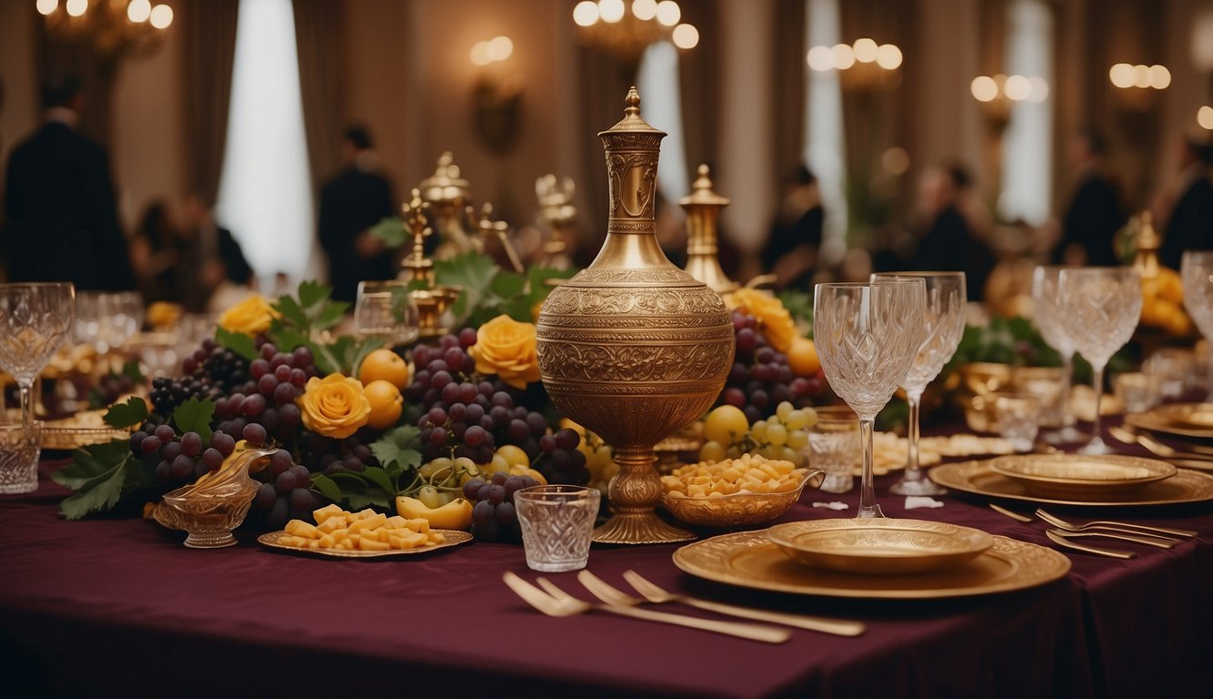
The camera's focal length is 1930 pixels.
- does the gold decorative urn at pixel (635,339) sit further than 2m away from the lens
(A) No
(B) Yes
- A
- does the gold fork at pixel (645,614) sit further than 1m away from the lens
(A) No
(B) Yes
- B
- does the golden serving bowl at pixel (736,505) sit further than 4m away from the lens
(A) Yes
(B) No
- B
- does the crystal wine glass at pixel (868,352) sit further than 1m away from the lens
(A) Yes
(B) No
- A
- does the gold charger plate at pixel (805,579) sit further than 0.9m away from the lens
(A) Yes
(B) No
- A
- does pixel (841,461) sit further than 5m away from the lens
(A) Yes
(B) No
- B
